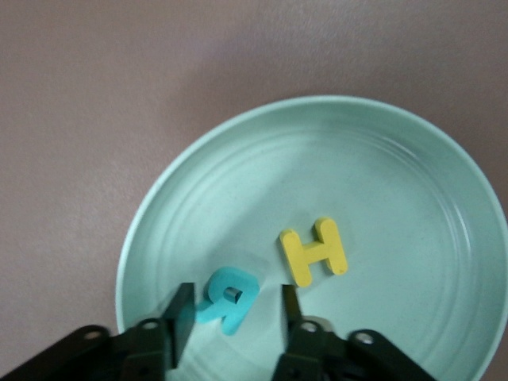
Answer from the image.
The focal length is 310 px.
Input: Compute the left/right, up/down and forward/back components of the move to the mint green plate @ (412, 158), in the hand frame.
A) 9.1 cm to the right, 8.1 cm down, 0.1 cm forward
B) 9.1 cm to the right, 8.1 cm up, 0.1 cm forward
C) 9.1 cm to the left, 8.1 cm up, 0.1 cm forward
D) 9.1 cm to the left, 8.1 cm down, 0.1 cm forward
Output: B)
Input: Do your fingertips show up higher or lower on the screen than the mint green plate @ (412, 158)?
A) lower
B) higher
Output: A)
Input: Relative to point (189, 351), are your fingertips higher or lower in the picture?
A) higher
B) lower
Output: A)
